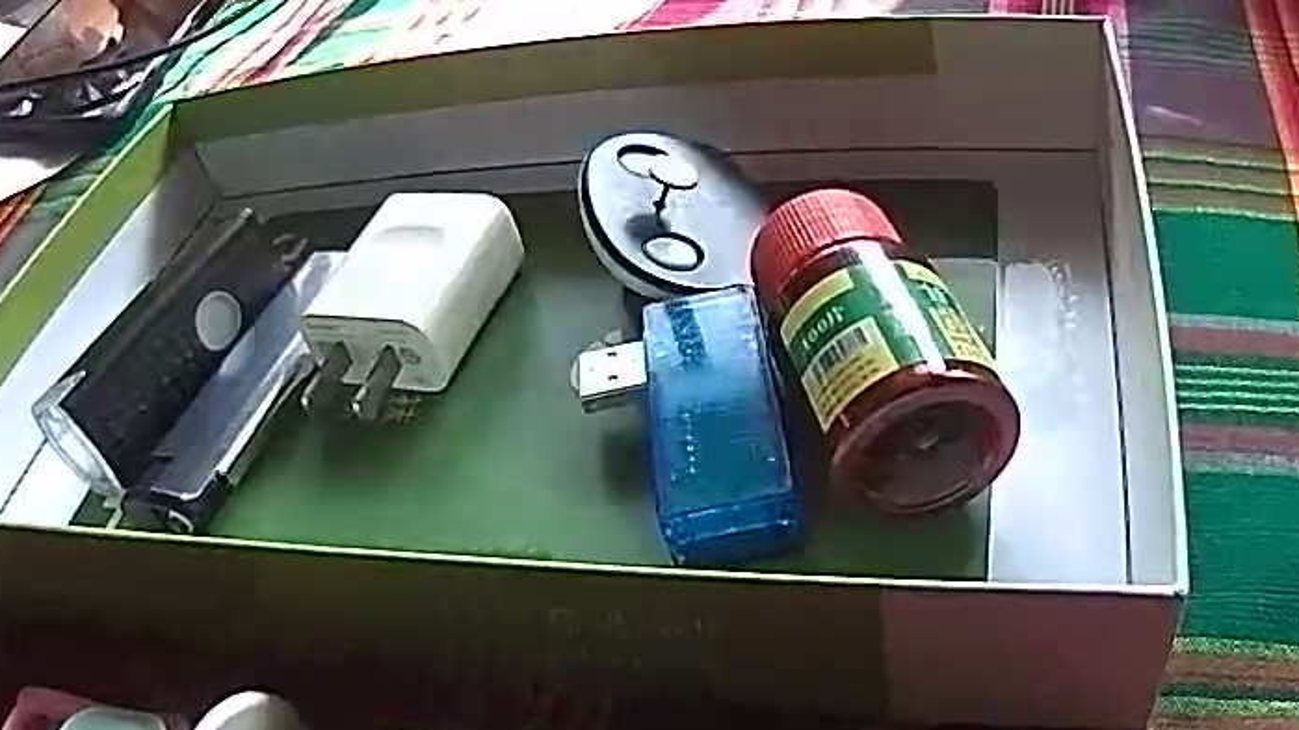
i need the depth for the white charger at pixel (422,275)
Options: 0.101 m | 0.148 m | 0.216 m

0.216 m

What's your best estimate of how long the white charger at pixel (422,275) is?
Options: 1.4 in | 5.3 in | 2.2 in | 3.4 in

2.2 in

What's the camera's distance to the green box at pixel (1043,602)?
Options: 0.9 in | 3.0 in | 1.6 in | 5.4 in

5.4 in

